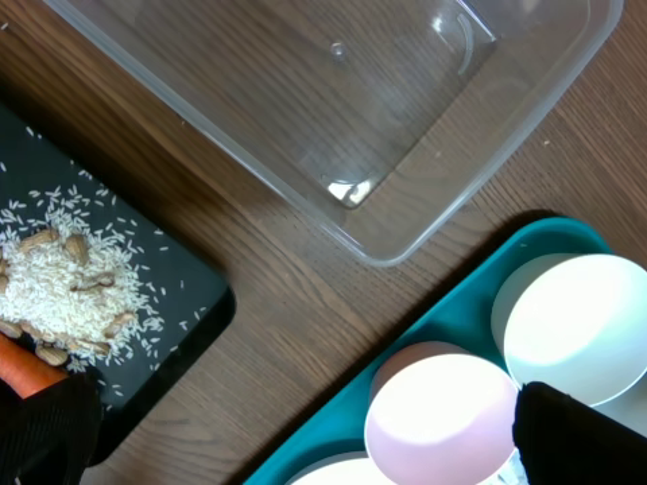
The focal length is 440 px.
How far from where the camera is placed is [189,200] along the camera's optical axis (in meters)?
0.313

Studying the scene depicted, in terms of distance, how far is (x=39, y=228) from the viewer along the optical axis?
0.301m

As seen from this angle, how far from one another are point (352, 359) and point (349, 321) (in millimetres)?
33

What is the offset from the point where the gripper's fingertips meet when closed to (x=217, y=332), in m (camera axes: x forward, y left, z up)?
(0.223, 0.074, -0.032)

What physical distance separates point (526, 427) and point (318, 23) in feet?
0.910

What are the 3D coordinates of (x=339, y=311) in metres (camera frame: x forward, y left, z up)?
(0.346, -0.012, -0.055)

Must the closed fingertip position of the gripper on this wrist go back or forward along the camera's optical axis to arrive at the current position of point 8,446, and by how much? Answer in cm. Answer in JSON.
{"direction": "back", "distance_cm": 3.0}

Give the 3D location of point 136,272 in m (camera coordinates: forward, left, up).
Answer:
(0.316, 0.137, -0.022)

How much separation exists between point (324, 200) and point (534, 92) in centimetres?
15.1

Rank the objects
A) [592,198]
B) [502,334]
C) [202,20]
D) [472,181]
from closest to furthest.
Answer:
[472,181], [202,20], [502,334], [592,198]

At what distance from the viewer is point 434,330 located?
346mm

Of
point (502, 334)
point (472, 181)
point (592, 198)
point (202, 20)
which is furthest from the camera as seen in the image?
point (592, 198)

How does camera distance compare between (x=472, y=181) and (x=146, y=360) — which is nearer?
(x=472, y=181)

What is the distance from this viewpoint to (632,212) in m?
0.352

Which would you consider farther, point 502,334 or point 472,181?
point 502,334

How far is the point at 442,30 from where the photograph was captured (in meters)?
0.303

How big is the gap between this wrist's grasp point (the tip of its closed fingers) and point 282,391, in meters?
0.278

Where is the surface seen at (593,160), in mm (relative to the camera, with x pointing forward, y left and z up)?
(338, -205, 62)

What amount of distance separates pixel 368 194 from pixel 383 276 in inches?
2.59

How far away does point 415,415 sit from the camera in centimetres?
35.6

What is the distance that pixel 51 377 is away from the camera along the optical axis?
0.315 metres

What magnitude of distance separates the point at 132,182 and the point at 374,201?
0.571 feet

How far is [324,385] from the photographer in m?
0.360

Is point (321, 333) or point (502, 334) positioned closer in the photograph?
point (502, 334)

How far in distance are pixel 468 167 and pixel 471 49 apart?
0.123m

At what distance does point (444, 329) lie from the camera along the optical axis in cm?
34.7

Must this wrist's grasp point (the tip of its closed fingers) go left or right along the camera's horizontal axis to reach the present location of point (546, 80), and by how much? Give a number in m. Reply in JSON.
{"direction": "right", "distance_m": 0.118}
